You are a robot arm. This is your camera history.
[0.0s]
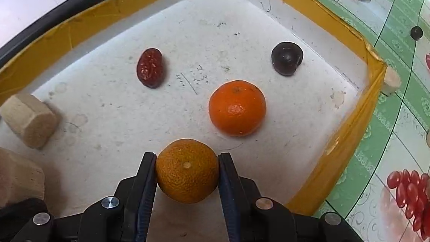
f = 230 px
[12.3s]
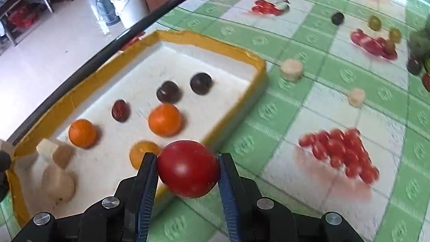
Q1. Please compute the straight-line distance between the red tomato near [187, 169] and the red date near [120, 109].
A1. About 18.7 centimetres.

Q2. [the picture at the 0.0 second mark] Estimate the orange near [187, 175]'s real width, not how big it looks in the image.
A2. About 2.9 centimetres.

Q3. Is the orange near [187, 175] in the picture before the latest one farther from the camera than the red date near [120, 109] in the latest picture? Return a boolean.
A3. False

